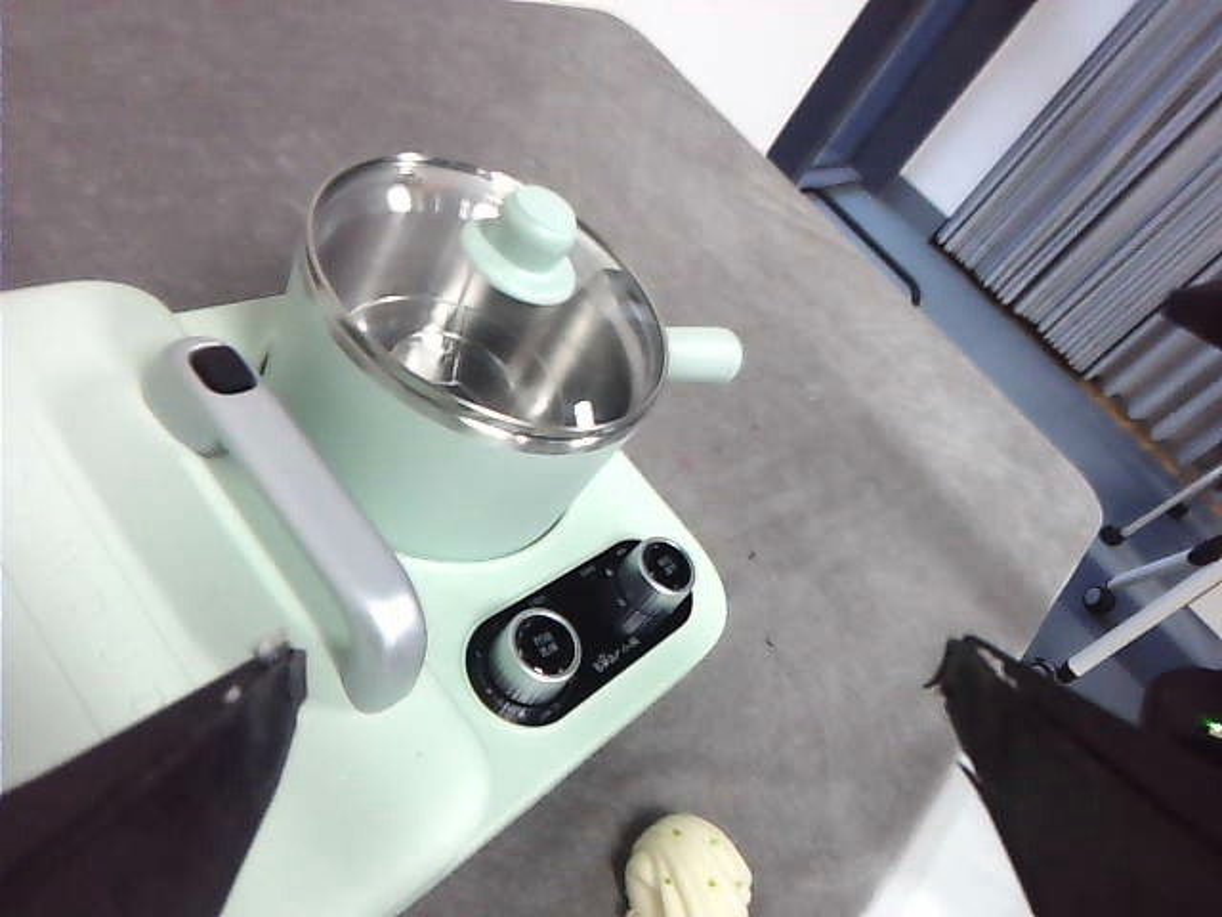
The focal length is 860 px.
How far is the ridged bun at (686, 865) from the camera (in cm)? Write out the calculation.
Actual size: about 5.3 cm
Edges: (627, 865), (747, 865)
Apparent size = 747 - 627 = 120 px
Distance = focal length * actual size / apparent size = 860 * 5.3 / 120 = 38.0 cm
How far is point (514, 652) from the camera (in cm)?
34.0
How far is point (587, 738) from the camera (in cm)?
35.3
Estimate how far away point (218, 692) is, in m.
0.105
